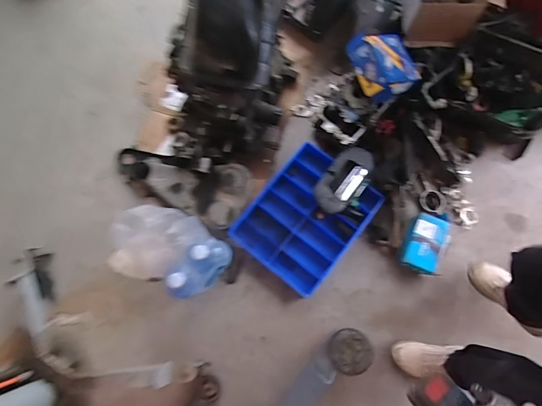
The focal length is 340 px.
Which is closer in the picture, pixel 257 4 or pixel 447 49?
pixel 257 4

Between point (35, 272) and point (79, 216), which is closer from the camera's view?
point (35, 272)

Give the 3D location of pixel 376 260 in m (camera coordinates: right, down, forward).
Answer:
(0.371, 0.203, 1.185)

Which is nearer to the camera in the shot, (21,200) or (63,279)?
(63,279)

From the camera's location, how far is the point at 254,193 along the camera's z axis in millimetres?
1215

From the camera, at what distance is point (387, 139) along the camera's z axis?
1.22 m

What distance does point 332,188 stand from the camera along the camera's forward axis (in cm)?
115.4

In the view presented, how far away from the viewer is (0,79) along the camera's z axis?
139.2cm

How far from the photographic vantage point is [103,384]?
1016 mm

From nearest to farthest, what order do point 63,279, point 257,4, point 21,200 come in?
point 257,4 < point 63,279 < point 21,200

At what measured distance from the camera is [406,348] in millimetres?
1079

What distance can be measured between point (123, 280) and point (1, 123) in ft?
2.83

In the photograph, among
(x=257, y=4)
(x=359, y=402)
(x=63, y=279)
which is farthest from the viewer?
(x=63, y=279)

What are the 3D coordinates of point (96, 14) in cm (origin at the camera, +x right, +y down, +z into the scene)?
(-79.1, -85.5, 153.0)

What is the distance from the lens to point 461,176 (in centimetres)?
123.7

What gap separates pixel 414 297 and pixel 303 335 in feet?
1.33

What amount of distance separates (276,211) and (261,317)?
1.210 ft

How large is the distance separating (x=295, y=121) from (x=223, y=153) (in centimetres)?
32.1

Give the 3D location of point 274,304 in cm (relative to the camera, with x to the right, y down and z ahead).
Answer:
(1.2, 34.5, 114.9)

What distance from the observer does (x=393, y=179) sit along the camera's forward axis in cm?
115.4

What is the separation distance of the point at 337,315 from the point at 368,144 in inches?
23.81

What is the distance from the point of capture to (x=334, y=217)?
119.7 cm

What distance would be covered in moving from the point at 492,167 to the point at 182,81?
44.59 inches
